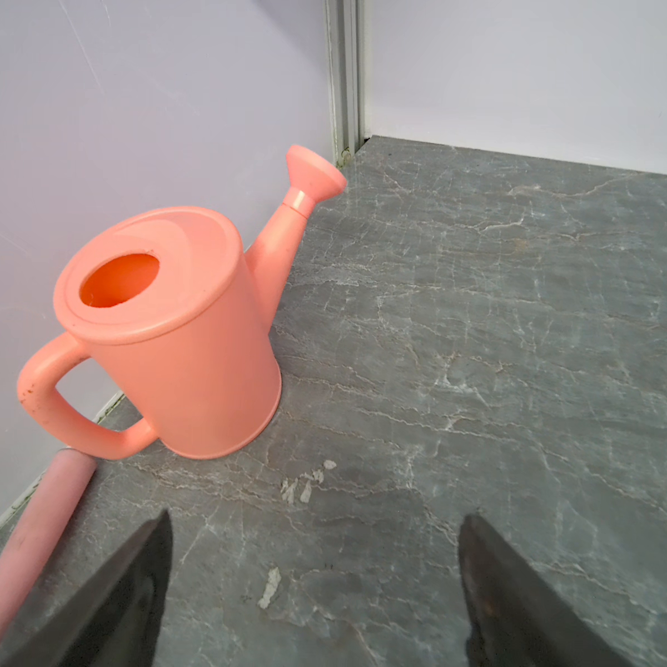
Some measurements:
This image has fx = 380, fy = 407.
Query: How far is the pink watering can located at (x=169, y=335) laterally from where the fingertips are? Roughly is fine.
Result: Left by 59 mm.
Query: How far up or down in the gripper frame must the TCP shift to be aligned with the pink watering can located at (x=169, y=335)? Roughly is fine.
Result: Up by 9 mm.
